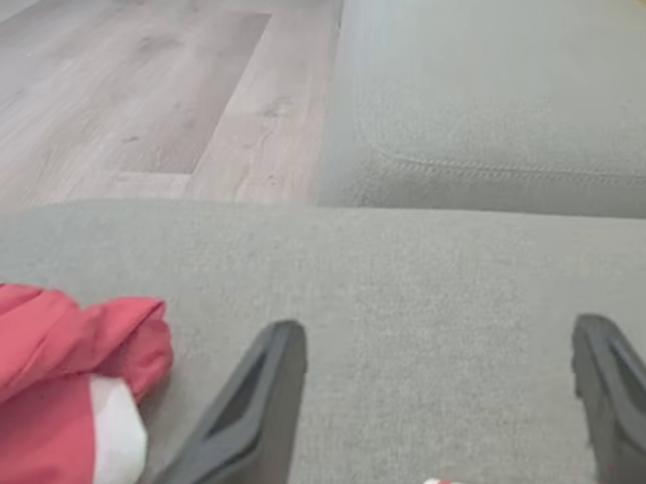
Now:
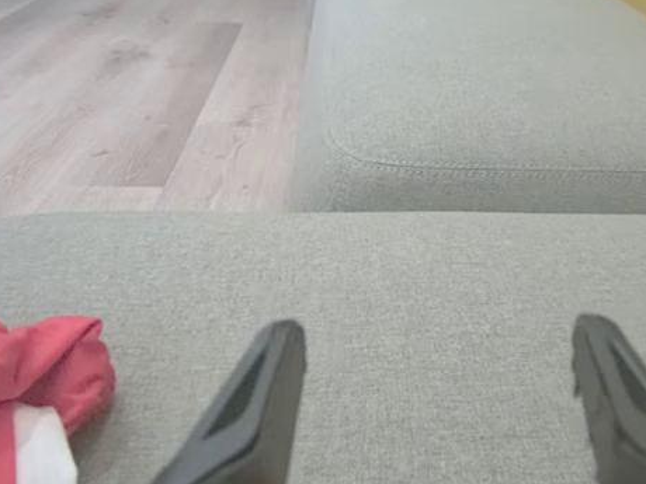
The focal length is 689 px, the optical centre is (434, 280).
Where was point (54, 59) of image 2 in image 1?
[86, 44]
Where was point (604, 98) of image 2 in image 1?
[627, 105]
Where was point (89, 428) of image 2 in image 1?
[151, 399]
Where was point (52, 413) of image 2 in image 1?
[122, 383]
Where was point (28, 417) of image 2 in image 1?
[103, 386]
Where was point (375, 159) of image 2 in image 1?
[404, 157]
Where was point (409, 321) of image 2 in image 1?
[439, 314]
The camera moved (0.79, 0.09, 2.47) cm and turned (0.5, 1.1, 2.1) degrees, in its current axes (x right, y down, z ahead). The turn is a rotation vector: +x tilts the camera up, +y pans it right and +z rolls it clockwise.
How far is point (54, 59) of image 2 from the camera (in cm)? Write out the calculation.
In image 1: (86, 44)
Lens distortion: too large to triangulate
Estimated depth ≈ 180.1 cm
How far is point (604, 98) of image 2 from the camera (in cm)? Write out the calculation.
In image 1: (627, 105)
Lens distortion: small
With the camera's turn undone = (627, 105) rotated by (-0.5, -1.1, -2.1) degrees = (606, 106)
Disparity in y = 106 − 98 = 8 px, too small to triangulate
Estimated depth ≈ 69.0 cm
